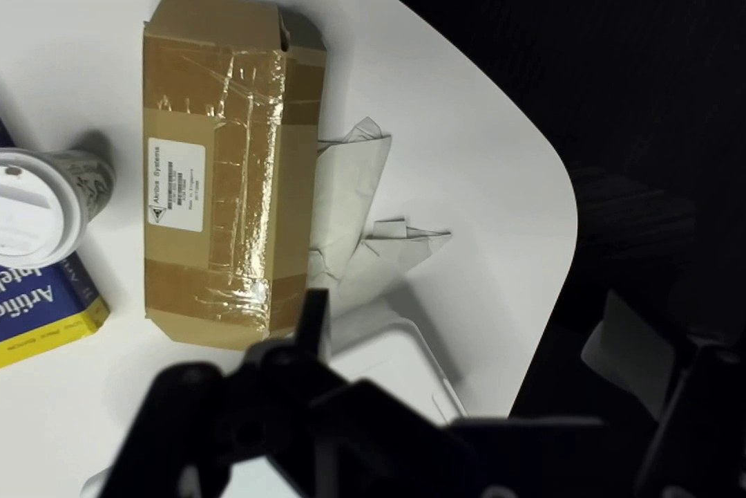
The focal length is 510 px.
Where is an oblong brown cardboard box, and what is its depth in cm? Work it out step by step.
Pixel: (234, 180)
Endpoints: (144, 174), (314, 174)
Span in pixels = 314 - 144 = 170 px
Actual span: about 14.4 cm
Depth = focal length * actual span / span in pixels = 510 * 14.4 / 170 = 43.2 cm
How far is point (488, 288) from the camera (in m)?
0.542
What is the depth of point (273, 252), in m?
0.440
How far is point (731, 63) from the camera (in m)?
1.239
